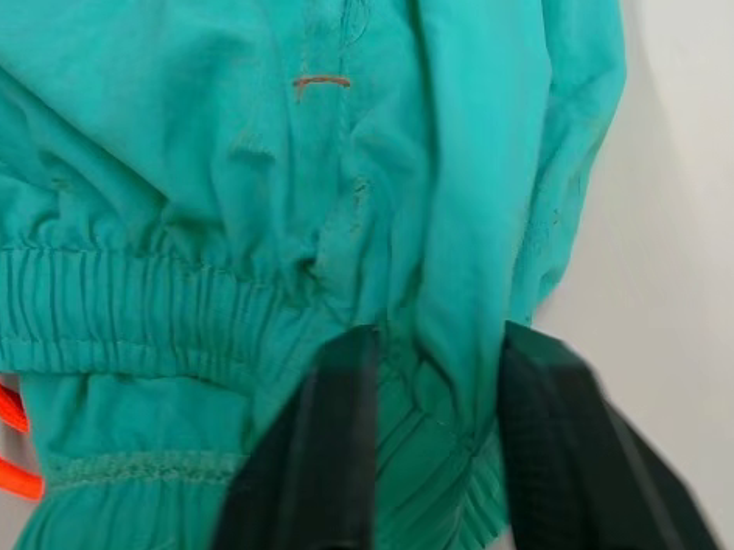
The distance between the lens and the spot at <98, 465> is 4 in.
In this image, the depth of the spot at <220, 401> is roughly 5 in.
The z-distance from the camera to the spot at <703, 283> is 5 in.
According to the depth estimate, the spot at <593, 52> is 5 in from the camera.
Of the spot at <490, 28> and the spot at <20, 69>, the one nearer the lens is the spot at <490, 28>.
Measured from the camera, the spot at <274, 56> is 5 in away.
